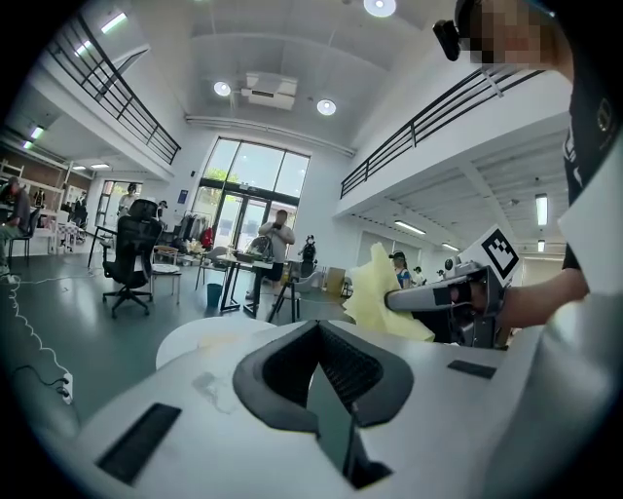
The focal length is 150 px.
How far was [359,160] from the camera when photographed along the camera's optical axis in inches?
157.93

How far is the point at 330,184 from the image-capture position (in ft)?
15.850

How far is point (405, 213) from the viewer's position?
10.996ft

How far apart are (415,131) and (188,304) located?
4.479 m

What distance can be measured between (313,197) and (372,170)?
6.807 ft

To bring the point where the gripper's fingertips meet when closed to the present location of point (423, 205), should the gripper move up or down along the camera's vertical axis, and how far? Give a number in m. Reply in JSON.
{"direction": "up", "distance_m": 1.044}

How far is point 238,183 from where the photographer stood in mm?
4382

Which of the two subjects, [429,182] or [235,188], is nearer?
[429,182]

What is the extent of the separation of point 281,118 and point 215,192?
332.3 cm

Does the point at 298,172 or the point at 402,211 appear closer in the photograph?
the point at 402,211

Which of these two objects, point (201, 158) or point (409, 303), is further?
point (201, 158)

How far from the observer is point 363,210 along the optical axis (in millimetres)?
4031

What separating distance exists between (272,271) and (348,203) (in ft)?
9.608

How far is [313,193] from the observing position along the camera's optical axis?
4.721 m

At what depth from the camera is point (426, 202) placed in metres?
2.645

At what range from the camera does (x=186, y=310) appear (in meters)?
1.406

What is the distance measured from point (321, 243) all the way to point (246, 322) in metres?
4.205

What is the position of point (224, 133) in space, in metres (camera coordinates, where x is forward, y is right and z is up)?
(3.851, -3.139, 4.043)

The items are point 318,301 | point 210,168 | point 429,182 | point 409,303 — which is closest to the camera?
point 409,303

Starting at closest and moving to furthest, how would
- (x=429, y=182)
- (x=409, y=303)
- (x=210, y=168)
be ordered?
(x=409, y=303)
(x=429, y=182)
(x=210, y=168)

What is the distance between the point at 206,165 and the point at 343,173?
485.0 cm

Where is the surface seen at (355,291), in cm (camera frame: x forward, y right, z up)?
(21.2, 6.2, -6.4)

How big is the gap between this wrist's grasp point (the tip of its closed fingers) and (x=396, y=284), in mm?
129

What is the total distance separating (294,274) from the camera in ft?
13.315

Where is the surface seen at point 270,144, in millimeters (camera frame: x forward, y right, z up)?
(4448, -1571, 3690)

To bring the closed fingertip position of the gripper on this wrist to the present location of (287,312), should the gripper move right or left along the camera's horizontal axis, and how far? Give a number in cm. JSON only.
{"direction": "left", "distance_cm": 44.4}

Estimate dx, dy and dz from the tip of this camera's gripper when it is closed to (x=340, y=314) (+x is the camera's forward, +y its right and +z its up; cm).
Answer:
(263.9, 49.9, -124.0)
